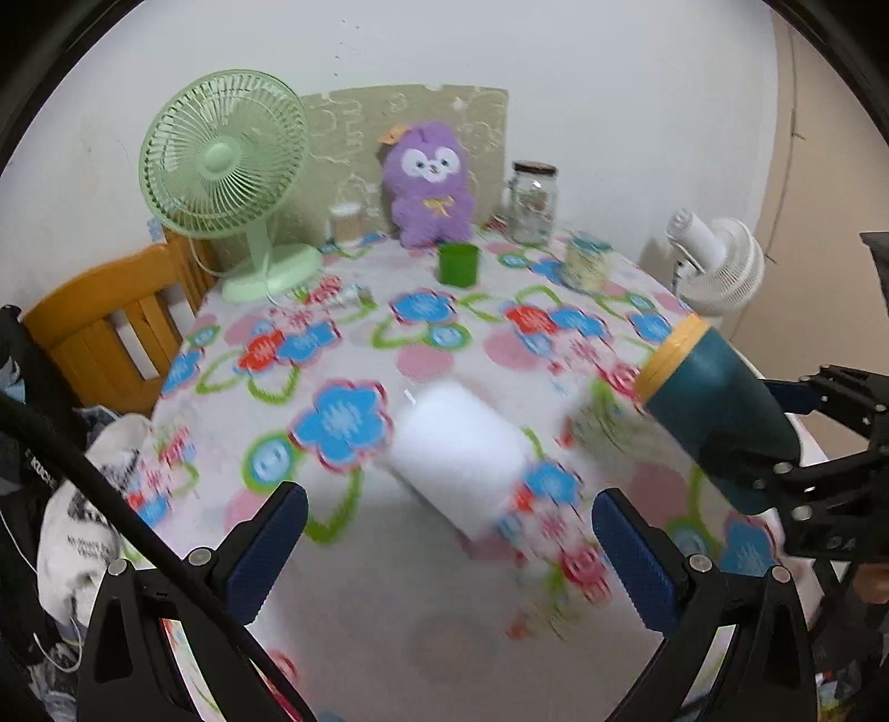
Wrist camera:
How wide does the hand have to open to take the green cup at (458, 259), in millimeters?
About 48 millimeters, judging by the image.

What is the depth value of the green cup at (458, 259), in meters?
It's 0.386 meters away.

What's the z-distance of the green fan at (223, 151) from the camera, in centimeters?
Close to 23.8 centimeters.

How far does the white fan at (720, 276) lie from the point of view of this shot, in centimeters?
Depth: 58.2 centimeters.

